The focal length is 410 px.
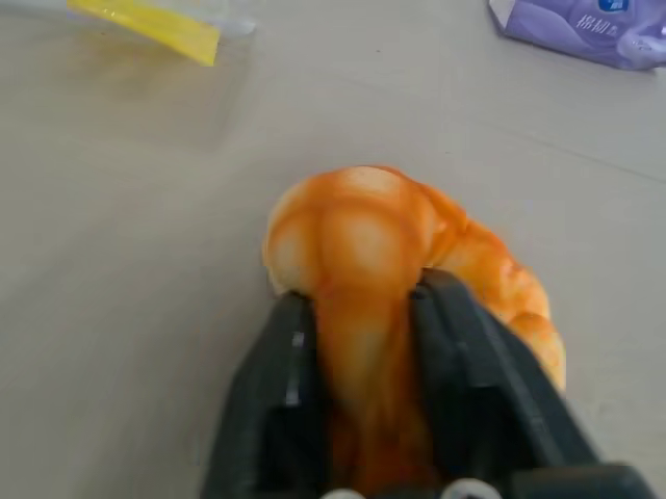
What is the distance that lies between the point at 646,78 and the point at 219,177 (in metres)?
0.313

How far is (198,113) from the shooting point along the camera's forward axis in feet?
0.504

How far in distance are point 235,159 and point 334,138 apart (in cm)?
4.0

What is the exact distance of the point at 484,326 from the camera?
67mm

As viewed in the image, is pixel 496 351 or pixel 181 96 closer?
pixel 496 351

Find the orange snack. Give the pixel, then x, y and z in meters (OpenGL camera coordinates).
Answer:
(364, 234), at (0.007, 0.003, -0.081)

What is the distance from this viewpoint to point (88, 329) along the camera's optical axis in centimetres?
9.3

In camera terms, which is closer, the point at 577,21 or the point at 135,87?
the point at 135,87

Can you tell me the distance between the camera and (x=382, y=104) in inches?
7.23

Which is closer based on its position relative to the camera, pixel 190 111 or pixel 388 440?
pixel 388 440

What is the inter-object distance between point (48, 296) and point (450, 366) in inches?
3.63

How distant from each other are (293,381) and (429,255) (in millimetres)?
49

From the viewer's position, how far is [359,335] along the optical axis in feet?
0.235

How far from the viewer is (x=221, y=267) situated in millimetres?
111

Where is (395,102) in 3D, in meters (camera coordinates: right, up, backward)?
(0.030, 0.067, -0.188)

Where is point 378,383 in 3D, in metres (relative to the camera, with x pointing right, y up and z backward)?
(0.008, -0.023, -0.069)

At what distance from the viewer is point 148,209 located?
0.119 m

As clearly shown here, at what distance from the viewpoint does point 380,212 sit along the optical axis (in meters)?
0.085
